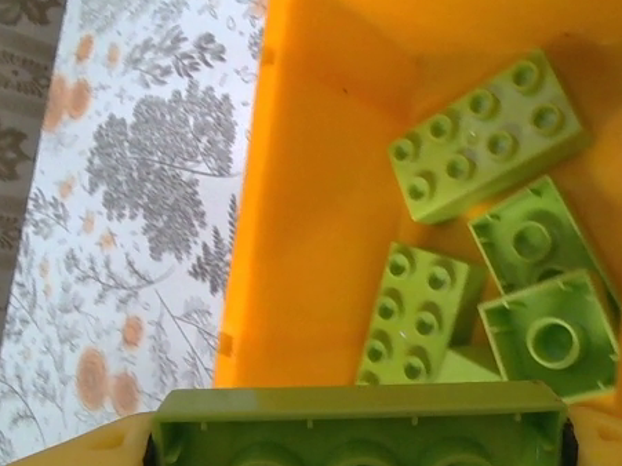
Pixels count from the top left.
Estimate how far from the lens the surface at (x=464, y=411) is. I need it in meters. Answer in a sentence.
From the viewpoint of this photo, the surface at (x=464, y=411) is 0.08 m away.
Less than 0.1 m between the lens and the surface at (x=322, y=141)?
no
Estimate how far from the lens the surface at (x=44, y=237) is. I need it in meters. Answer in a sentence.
Seen from the camera, the surface at (x=44, y=237) lies at a depth of 0.43 m.
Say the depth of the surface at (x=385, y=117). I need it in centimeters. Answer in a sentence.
Along the camera's viewing axis, the surface at (x=385, y=117) is 20 cm out.
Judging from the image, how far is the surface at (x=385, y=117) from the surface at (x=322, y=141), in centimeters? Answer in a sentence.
distance from the surface at (x=385, y=117) to the surface at (x=322, y=141) is roughly 4 cm
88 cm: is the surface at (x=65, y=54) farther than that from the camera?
no
